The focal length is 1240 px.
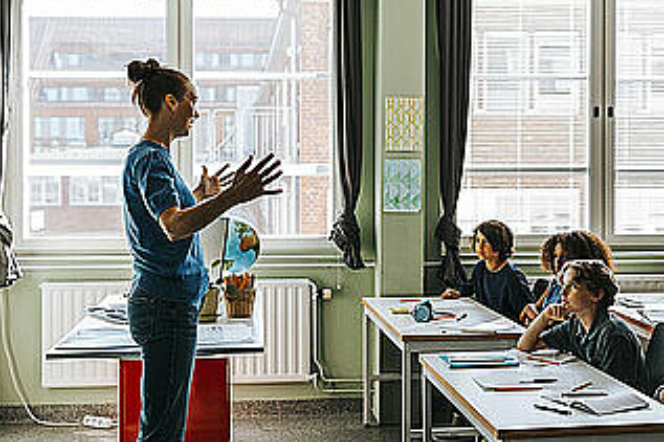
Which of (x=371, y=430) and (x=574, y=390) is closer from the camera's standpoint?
(x=574, y=390)

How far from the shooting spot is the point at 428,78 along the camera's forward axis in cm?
735

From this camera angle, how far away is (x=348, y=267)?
7.44 meters

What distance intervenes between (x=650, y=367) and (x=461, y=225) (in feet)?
9.27

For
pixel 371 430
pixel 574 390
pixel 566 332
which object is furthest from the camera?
pixel 371 430

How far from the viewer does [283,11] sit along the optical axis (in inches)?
294

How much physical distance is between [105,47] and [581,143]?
9.66 ft

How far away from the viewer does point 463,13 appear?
7.26 m

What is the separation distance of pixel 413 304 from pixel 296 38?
6.51 ft

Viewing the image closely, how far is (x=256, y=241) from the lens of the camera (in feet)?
20.2

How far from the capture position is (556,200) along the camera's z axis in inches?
300

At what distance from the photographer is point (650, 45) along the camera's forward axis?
7.62 m

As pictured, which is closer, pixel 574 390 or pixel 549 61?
pixel 574 390

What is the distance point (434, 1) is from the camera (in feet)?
23.9

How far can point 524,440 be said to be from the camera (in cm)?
348

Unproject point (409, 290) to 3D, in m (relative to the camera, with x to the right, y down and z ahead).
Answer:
(0.45, 0.40, 7.22)

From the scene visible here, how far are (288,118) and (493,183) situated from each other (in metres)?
1.32

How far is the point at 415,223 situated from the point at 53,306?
84.5 inches

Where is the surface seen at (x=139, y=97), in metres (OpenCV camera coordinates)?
(-0.65, -0.42, 4.23)

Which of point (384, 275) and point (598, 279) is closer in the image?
point (598, 279)

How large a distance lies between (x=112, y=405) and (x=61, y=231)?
1069 mm

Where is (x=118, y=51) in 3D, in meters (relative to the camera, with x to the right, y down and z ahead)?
(-1.27, -1.01, 7.38)

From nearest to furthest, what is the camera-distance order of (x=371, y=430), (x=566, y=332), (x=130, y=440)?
(x=566, y=332) < (x=130, y=440) < (x=371, y=430)
